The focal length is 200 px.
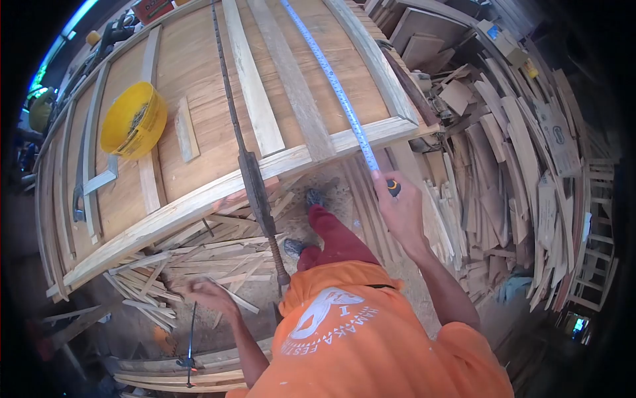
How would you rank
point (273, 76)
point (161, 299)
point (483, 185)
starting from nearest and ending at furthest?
point (273, 76)
point (483, 185)
point (161, 299)

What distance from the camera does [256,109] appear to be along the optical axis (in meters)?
0.354

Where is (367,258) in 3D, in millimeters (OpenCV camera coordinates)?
(151, 143, 605)

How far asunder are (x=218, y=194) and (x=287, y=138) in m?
0.182

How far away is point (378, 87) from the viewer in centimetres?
41.4

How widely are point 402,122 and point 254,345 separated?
64.4 cm

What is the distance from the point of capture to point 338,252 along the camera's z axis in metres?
0.662

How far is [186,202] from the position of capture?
1.091ft

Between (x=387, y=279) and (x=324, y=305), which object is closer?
(x=324, y=305)

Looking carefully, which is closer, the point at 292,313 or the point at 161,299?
the point at 292,313

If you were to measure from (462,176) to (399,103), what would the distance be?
1.504m

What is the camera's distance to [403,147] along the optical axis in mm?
1195

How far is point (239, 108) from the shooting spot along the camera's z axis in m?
0.388

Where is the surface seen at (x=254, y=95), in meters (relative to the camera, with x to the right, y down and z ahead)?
(-0.130, -0.236, 0.353)

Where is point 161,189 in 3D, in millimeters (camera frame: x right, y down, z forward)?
(-350, -50, 354)

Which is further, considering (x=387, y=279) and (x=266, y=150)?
(x=387, y=279)

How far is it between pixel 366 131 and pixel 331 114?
93mm

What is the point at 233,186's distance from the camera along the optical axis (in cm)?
34.4

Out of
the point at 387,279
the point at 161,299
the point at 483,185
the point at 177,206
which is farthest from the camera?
the point at 161,299

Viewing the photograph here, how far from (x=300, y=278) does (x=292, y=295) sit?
0.181ft

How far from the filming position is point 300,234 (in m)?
1.470

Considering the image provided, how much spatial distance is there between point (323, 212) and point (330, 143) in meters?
0.897

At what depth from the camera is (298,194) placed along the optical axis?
1.488 m
